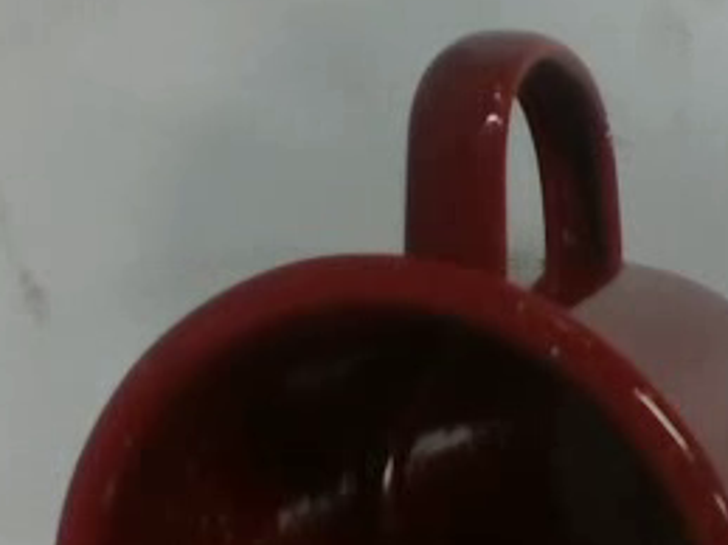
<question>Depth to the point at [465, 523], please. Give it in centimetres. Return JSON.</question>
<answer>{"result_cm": 25.0}</answer>
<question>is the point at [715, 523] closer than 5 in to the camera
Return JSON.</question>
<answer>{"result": false}</answer>
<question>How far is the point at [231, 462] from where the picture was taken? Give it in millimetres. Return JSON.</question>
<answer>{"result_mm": 223}</answer>
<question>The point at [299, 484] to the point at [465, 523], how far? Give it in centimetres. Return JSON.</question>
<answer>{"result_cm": 2.9}</answer>
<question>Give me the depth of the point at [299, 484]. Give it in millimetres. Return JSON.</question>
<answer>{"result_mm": 237}</answer>
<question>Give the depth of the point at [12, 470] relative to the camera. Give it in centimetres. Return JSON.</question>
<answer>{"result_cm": 34.8}</answer>
